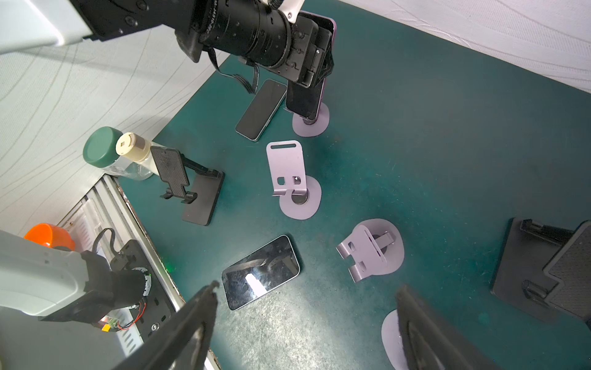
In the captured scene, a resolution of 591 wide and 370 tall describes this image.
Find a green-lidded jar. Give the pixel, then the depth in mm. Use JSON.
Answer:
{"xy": [102, 147], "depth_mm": 422}

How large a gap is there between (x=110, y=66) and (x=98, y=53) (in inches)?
1.08

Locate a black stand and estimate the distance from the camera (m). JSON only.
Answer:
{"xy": [171, 171], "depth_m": 0.378}

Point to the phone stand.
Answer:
(311,124)

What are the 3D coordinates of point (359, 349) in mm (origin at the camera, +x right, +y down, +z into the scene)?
(78, 239, 309)

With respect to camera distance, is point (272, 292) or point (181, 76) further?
point (181, 76)

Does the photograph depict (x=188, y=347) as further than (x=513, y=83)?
No

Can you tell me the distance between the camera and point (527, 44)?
35.8 cm

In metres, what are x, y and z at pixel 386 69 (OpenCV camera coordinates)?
(0.171, -0.219, 0.450)

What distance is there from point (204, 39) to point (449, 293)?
41.9 cm

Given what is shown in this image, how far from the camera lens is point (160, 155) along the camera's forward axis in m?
0.371

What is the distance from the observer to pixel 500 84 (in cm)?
38.1

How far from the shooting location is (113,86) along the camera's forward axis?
18.71 inches

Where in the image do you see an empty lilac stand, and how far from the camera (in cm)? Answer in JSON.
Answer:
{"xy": [296, 179], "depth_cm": 34.5}

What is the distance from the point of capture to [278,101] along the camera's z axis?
0.484m

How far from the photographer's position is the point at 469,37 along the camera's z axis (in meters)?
0.412

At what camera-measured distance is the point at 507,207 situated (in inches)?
12.56

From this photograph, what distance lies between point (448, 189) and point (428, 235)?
8.1 centimetres

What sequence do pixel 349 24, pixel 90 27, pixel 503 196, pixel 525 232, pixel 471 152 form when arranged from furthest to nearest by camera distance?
pixel 349 24
pixel 471 152
pixel 503 196
pixel 525 232
pixel 90 27

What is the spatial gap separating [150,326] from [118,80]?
0.499 metres

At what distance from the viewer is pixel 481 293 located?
29.5 cm
